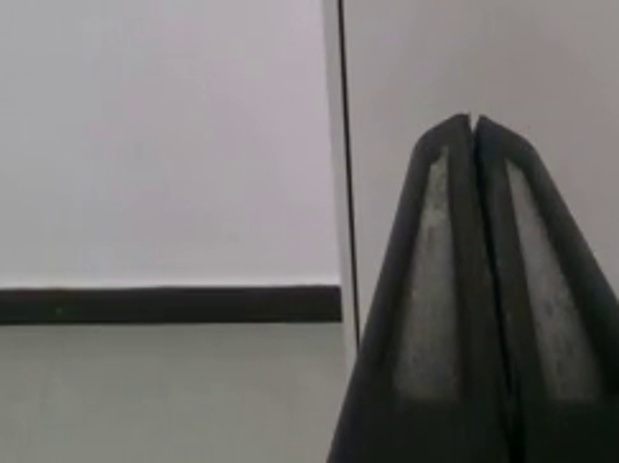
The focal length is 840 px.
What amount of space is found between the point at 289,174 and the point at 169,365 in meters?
0.314

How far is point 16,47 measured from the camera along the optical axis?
2.698 ft

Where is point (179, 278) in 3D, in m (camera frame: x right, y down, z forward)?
(-0.157, 0.056, 1.063)

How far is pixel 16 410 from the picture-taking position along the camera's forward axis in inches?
41.75

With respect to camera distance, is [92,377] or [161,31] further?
[92,377]

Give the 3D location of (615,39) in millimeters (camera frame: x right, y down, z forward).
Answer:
(177, -112, 467)

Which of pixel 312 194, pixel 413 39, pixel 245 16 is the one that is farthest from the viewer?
pixel 312 194

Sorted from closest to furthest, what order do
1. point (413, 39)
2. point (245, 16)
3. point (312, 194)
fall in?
point (413, 39) → point (245, 16) → point (312, 194)

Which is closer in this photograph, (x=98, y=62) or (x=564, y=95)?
(x=564, y=95)

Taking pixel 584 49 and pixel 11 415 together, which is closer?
pixel 584 49

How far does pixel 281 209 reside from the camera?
969 millimetres

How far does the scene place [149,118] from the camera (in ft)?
2.880

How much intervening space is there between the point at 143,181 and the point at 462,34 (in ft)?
1.814

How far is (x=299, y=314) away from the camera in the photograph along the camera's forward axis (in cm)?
109.1

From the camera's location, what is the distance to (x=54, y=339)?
1.121m

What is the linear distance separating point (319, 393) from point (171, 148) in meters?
0.352

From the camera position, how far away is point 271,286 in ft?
3.481

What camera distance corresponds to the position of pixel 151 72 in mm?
835

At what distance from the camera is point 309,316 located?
1.094m

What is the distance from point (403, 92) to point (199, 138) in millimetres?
431

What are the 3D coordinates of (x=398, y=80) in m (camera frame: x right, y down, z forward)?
(0.053, -0.090, 0.492)

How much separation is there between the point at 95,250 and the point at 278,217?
0.228 m

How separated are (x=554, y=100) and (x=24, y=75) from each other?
55.5 cm
